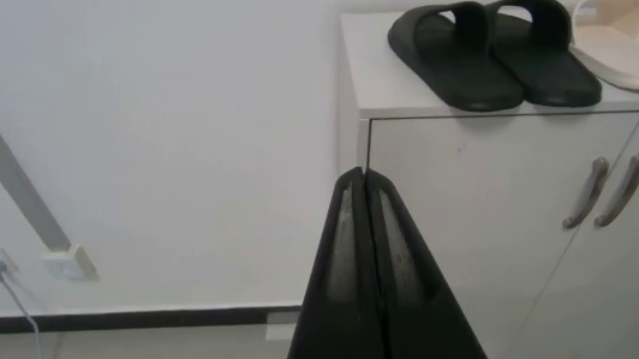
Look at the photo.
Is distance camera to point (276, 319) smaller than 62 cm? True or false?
False.

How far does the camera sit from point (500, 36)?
43.9 cm.

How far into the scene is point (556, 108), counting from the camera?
35.6 cm.

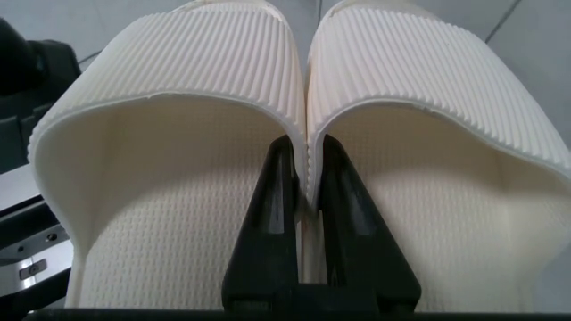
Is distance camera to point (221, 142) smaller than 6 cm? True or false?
False.

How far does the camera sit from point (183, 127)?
13.0 cm.

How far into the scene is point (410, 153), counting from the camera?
13.1 cm.

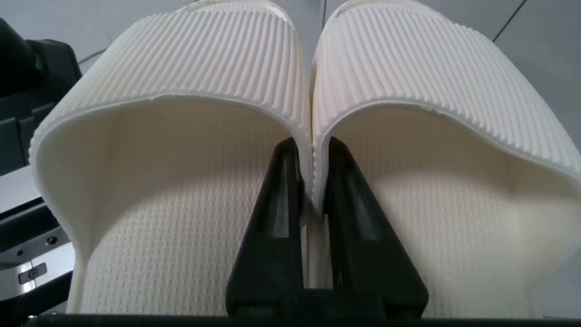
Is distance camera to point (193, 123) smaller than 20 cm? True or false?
True.

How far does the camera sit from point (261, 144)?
12.9 cm.

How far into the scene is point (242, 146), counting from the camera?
12.9 cm.

